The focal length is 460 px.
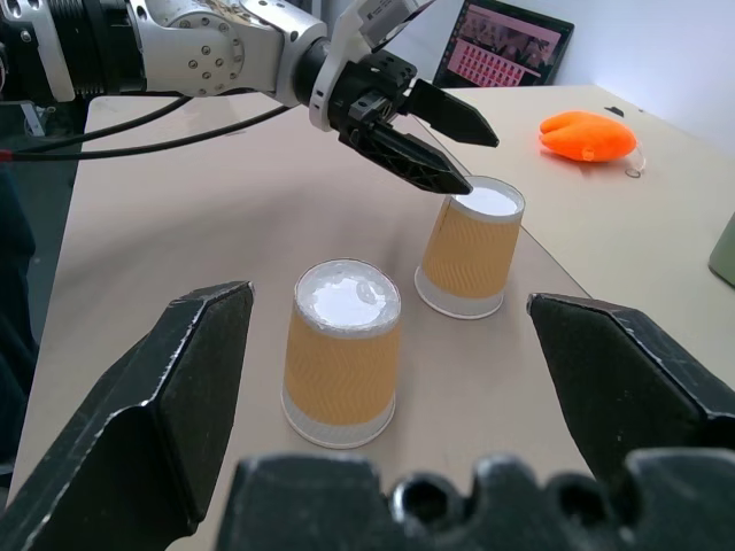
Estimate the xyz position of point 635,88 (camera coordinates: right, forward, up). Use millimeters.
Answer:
(445, 752, 305)

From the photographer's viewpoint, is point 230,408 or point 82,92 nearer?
point 230,408

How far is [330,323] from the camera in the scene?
20.7cm

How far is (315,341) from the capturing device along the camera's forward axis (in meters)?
0.214

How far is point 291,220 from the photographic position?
0.395 m

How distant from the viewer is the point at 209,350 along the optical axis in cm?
7.4

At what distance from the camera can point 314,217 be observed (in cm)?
40.4

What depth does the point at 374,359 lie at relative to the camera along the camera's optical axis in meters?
0.214

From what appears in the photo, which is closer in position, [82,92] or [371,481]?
[371,481]

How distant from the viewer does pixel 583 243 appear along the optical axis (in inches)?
16.70

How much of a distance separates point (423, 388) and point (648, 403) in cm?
22.2

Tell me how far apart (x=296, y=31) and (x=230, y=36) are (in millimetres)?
44

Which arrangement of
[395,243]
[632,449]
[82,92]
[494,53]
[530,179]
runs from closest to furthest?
[632,449] < [82,92] < [395,243] < [530,179] < [494,53]

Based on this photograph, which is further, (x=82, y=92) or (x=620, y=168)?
(x=620, y=168)

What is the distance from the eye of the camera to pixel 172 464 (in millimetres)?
61

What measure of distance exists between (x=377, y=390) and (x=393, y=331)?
3.4cm

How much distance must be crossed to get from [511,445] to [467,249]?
0.125 m

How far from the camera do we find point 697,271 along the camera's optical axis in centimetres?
40.8

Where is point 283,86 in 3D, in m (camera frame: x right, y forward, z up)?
(-0.057, 0.319, 0.131)

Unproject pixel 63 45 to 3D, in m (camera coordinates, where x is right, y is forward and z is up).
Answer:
(-0.162, 0.245, 0.123)

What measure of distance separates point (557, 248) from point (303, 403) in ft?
0.933

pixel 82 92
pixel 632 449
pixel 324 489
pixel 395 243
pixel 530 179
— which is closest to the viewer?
pixel 324 489

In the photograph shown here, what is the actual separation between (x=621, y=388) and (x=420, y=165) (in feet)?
0.729
